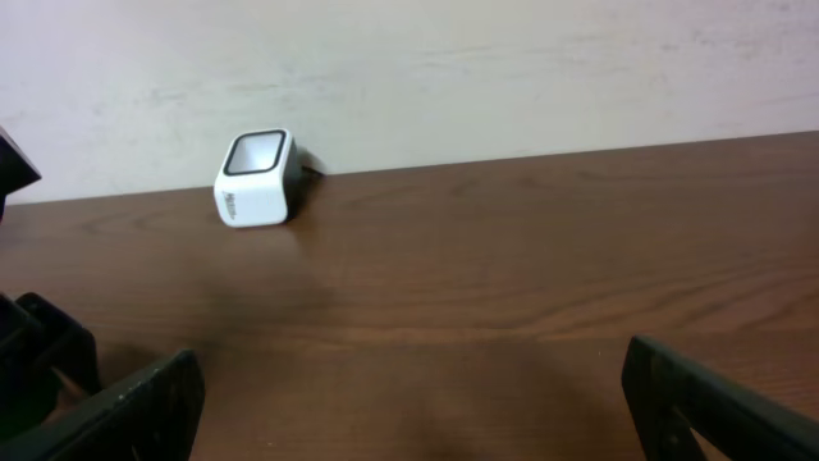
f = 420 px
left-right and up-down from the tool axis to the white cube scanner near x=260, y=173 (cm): 17 left / 7 down
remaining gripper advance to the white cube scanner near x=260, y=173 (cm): 39
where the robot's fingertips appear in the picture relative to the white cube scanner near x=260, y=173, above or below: below
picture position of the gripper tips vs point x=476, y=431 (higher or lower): higher
